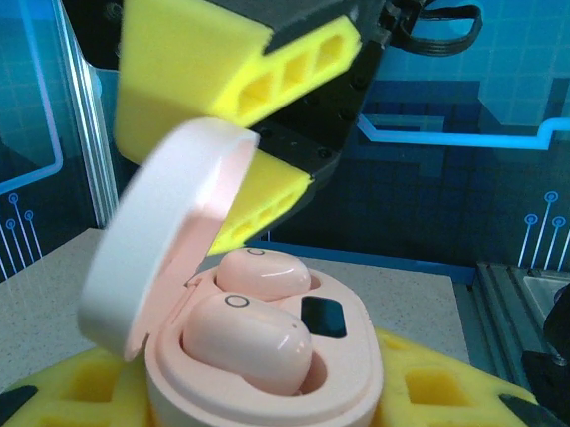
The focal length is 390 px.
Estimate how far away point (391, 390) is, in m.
0.060
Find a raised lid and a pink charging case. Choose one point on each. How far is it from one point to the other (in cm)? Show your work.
Raised lid: at (169, 230), depth ≈ 5.3 cm
Pink charging case: at (265, 420), depth ≈ 4.9 cm
Difference across the image ≈ 2.7 cm
Depth difference = 5.3 - 4.9 = 0.4 cm
Total distance = sqrt(difference across the image^2 + depth difference^2) = sqrt(2.7^2 + 0.4^2) = 2.7 cm
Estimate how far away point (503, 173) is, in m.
0.581
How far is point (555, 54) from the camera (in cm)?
51.0
